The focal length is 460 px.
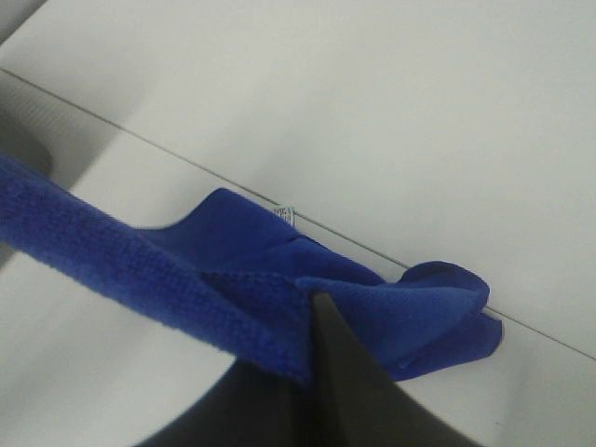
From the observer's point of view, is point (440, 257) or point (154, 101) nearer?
point (440, 257)

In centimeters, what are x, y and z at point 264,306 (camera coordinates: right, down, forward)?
(-0.8, 2.2, 10.4)

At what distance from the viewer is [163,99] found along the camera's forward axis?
1.918 ft

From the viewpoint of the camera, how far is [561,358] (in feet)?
1.293

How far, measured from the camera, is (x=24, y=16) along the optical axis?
2.280ft

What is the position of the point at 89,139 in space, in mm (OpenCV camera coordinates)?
(-259, -85, 583)

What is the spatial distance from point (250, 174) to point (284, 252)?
0.110 m

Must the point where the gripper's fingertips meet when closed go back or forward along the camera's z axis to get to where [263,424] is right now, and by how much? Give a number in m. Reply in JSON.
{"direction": "back", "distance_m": 0.055}

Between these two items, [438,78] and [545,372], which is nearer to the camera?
[545,372]

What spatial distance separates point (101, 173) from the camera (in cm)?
55.8

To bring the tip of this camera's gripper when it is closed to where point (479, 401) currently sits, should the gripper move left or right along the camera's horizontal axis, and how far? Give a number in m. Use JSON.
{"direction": "right", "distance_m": 0.150}

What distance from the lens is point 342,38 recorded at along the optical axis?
57.7 centimetres

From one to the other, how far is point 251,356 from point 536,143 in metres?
0.470

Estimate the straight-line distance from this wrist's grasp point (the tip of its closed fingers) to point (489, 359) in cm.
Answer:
33.9

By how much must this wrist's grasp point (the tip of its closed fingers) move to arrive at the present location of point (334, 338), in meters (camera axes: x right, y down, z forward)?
(0.007, -0.005, -0.028)

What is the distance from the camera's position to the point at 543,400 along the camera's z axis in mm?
384

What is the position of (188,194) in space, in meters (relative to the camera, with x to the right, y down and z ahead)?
(-0.123, -0.015, 0.523)

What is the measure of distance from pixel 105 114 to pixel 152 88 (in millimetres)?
67

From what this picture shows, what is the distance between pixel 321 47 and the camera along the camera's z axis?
22.72 inches

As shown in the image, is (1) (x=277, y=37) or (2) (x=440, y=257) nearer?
(2) (x=440, y=257)

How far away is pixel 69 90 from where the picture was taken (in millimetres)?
621

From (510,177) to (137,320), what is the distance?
0.399 metres

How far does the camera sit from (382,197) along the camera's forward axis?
0.478 meters

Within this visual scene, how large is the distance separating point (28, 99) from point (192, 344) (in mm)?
419

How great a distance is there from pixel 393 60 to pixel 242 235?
0.273 metres
